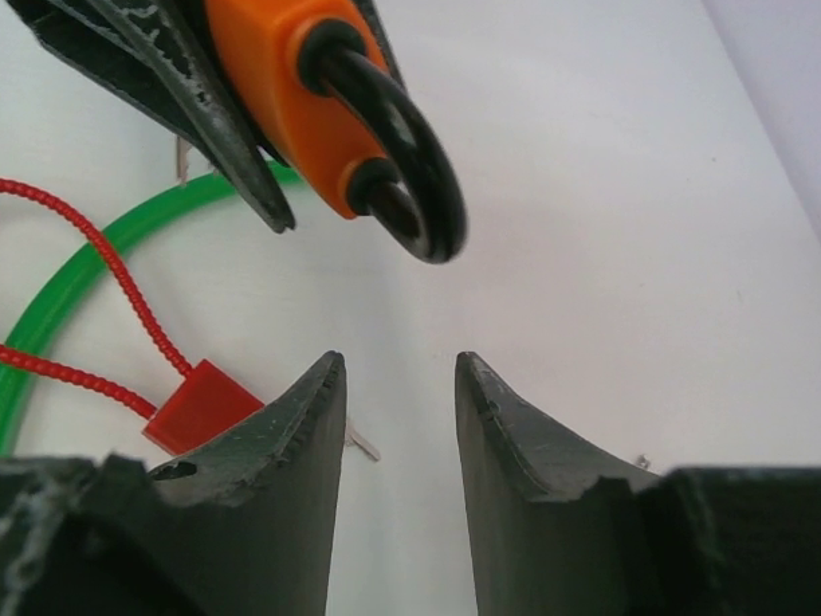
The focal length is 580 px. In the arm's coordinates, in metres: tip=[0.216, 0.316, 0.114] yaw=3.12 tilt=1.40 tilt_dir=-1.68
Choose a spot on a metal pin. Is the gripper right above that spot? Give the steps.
Metal pin: at (358, 438)
Going straight down, the gripper lands at: (280, 452)
Gap right in the picture ≈ 0.034 m
Gap up in the picture ≈ 0.010 m
Picture right, in the arm's axes = (cos(yaw), sin(yaw)) = (cos(3.12), sin(3.12)) = (-1.000, 0.022)
Picture up, in the arm's axes = (-sin(yaw), cos(yaw)) = (-0.022, -1.000)
Move = gap right × picture right + gap up × picture up = 0.034 × (-1.000, 0.022) + 0.010 × (-0.022, -1.000) = (-0.034, -0.009) m
Goal = tip + move = (0.216, 0.316) + (-0.034, -0.009) = (0.182, 0.307) m
Distance to move = √((-0.034)² + (-0.009)²) = 0.035 m
Lined up (within 0.02 m)? 0.035 ≥ 0.02, so no
